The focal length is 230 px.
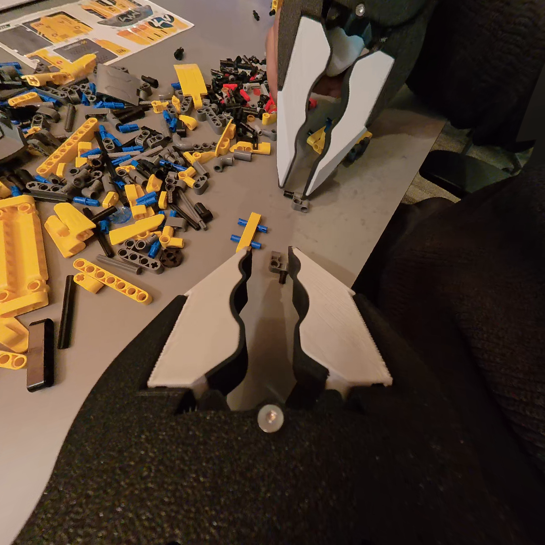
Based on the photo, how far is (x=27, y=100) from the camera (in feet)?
0.671

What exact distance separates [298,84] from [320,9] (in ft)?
0.129

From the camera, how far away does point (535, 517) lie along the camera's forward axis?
12.1 centimetres

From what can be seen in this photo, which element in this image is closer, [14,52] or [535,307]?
[535,307]

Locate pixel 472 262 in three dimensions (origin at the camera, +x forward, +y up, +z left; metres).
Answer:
(0.194, 0.008, -0.169)

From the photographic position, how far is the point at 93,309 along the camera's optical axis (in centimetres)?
14.8

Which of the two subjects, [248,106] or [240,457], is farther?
[248,106]

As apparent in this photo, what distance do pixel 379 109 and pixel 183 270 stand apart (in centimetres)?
18.3

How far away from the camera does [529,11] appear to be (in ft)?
0.647

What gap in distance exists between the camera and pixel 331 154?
17.7 centimetres

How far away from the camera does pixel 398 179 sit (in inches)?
9.09

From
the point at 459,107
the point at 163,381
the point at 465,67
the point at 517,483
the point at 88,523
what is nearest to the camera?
the point at 88,523

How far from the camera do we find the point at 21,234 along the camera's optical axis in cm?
15.5

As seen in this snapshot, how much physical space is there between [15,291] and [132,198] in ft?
0.306

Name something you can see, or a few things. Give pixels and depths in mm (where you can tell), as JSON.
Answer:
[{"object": "printed sheet", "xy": [88, 29], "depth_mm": 270}, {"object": "grey table", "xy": [339, 236], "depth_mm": 195}, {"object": "black pin", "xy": [283, 278]}]

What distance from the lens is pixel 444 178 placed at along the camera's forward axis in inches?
14.52

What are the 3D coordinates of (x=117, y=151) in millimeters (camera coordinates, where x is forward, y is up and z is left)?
(197, 105, 134)

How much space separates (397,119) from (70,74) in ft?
1.155
